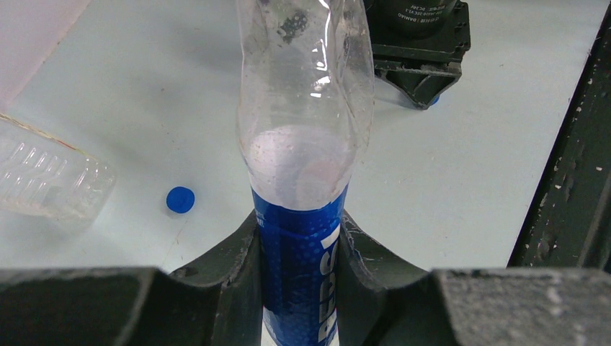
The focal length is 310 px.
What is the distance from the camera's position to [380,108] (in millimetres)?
346

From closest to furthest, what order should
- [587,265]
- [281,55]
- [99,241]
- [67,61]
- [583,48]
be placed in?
[281,55], [587,265], [583,48], [99,241], [67,61]

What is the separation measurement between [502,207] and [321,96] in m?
0.276

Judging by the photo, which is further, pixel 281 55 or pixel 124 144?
pixel 124 144

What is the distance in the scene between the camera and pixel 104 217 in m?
0.383

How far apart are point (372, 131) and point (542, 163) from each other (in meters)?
0.165

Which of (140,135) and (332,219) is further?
(140,135)

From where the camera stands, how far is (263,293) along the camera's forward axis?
0.352 ft

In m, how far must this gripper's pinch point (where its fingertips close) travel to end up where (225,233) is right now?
0.216

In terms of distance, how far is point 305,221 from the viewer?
3.57 inches

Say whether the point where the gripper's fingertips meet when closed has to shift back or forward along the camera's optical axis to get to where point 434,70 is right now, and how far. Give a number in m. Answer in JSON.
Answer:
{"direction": "forward", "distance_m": 0.105}

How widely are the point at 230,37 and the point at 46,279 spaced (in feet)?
1.478

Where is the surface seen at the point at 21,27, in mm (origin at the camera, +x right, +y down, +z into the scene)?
(-449, -230, 483)

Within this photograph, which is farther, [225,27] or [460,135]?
[225,27]

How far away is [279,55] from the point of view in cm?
8.3

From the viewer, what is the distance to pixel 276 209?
0.091m

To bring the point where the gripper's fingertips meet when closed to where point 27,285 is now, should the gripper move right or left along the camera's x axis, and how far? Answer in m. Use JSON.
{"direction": "left", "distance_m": 0.028}

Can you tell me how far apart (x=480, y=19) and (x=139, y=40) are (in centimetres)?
47.3

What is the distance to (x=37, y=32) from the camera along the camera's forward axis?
19.69 inches

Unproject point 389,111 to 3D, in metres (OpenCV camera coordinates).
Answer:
(0.091, -0.069, 0.343)

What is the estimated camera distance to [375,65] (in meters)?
0.256

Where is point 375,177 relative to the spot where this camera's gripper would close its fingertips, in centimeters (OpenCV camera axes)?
(7.3, -1.4, 17.4)

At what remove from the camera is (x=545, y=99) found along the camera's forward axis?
311 mm

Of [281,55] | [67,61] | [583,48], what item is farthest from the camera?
[67,61]

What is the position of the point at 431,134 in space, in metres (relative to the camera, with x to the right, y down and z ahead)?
(0.130, -0.041, 0.325)

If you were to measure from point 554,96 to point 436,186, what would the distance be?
15.1 cm

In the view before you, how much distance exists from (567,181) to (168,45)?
0.514m
